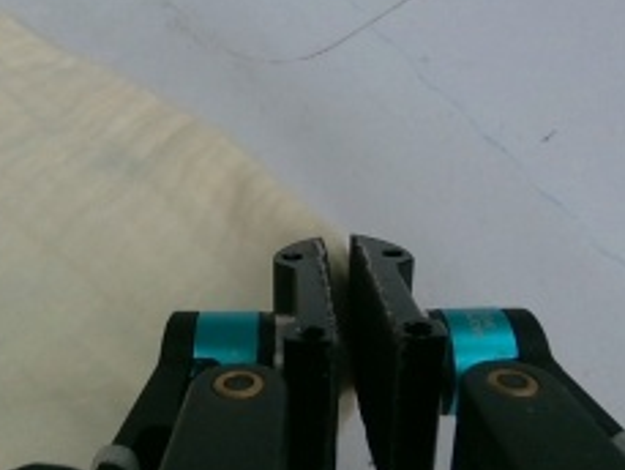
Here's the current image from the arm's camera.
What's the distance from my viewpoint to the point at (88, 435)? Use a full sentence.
The camera's distance to the point at (88, 435) comes out to 103 mm.

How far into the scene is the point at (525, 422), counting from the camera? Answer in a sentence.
The distance from the camera to the point at (525, 422) is 63 mm.

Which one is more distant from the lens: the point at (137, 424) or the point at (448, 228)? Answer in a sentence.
In this photo, of the point at (137, 424) and the point at (448, 228), the more distant one is the point at (448, 228).

